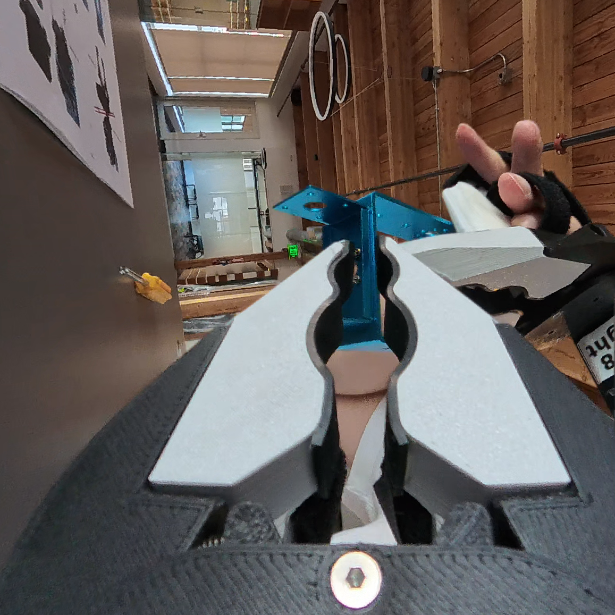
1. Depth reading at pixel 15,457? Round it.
Looks like 6 inches.
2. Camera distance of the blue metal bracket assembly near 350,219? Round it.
6 inches from the camera.
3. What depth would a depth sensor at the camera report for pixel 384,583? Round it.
Maybe 2 inches.
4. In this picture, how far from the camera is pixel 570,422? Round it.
I'd estimate 3 inches.
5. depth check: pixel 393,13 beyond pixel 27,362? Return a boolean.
true
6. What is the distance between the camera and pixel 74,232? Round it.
Close to 8 inches.
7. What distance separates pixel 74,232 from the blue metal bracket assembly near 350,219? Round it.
It's about 5 inches.
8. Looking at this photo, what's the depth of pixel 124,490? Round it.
Maybe 3 inches.
